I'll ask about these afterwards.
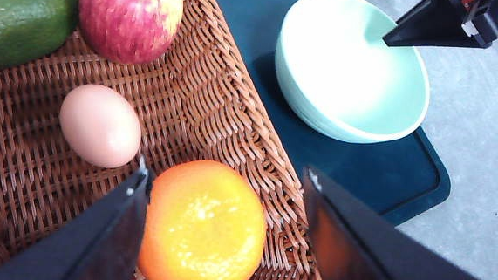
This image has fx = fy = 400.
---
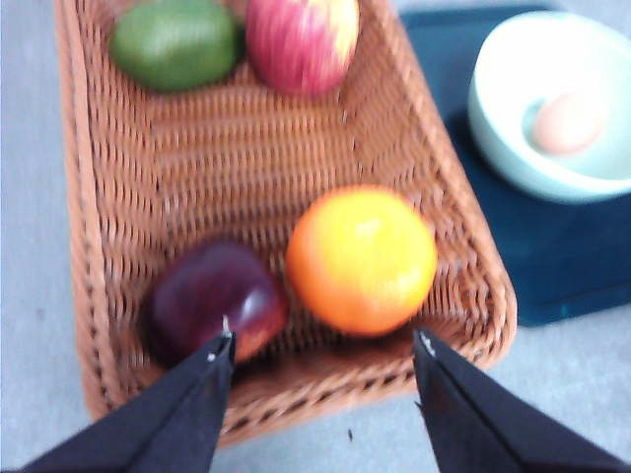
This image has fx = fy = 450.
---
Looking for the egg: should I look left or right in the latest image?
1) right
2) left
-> 1
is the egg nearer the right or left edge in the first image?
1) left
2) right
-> 1
